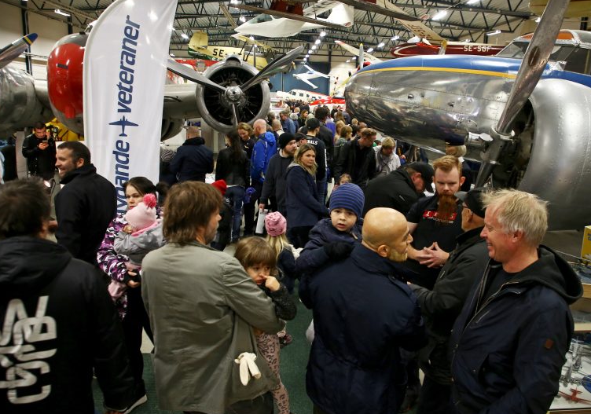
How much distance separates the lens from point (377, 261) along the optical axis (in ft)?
5.74

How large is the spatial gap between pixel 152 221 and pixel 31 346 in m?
1.16

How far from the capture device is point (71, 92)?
594cm

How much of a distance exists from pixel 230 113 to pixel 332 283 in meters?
6.56

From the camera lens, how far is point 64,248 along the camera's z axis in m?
1.49

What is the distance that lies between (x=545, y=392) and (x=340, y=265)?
923 millimetres

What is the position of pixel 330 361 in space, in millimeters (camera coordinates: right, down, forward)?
(175, 774, 1895)

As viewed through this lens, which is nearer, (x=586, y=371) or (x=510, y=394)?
(x=510, y=394)

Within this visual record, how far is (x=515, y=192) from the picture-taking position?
169cm

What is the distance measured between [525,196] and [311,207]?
106 inches

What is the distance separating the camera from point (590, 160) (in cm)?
288

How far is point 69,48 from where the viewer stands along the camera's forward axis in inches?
236

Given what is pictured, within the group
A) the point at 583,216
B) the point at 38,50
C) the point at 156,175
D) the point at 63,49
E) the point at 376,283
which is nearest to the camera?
the point at 376,283

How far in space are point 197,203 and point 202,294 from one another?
41 cm

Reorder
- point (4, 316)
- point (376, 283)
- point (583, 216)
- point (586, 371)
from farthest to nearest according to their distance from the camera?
1. point (583, 216)
2. point (586, 371)
3. point (376, 283)
4. point (4, 316)

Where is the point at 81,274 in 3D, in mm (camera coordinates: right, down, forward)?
(-868, 274, 1530)

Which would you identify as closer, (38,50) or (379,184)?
(379,184)

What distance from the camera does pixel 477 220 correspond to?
2.19 m

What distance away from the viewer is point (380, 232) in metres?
1.72

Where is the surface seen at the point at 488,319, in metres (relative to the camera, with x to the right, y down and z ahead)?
(0.81, 0.47, 1.59)

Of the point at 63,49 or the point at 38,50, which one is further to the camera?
the point at 38,50

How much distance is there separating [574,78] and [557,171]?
7.66 feet

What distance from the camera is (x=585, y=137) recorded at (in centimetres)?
288
